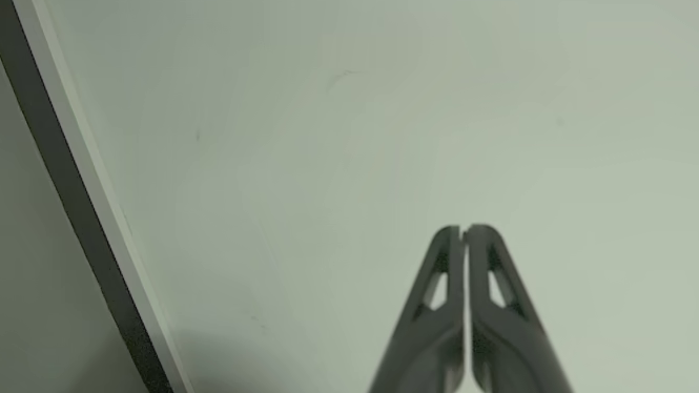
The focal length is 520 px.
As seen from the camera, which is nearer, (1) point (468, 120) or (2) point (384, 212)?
(1) point (468, 120)

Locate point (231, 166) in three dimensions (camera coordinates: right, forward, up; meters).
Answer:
(-0.138, 0.661, 0.036)

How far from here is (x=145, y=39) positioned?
0.598 m

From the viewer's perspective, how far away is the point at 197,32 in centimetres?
58.2

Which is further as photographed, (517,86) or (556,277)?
(556,277)

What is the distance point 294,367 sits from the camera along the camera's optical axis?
0.831 m

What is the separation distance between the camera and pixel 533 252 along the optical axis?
0.643 metres

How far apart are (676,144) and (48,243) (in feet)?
2.537

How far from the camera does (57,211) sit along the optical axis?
0.728 m

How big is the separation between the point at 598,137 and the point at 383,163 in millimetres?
254

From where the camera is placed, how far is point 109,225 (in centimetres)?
72.9

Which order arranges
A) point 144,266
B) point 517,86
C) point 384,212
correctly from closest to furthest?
point 517,86 < point 384,212 < point 144,266

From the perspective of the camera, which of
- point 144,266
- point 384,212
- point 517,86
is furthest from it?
point 144,266

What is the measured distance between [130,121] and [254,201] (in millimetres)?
166

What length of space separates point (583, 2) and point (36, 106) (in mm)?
626

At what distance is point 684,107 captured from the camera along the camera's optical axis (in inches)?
20.10

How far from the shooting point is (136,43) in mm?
603

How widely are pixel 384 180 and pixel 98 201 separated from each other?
14.29 inches

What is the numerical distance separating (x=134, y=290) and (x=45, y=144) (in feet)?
0.737

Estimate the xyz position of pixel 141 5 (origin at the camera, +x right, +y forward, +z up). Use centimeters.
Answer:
(-21.2, 57.9, 19.8)

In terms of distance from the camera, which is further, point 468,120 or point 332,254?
point 332,254

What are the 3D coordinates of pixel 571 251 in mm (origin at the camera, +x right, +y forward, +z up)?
(288, 631, -73)

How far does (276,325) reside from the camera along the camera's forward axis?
0.790m
